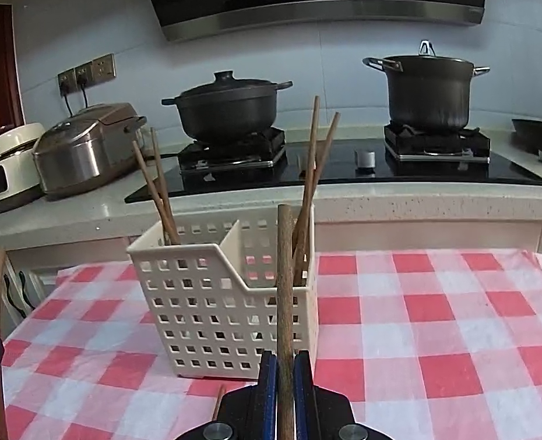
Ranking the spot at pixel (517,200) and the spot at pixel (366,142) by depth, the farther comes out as the spot at pixel (366,142).
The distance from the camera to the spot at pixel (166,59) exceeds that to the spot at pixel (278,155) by 25.7 cm.
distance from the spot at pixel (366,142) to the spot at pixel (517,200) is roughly 48.5 cm
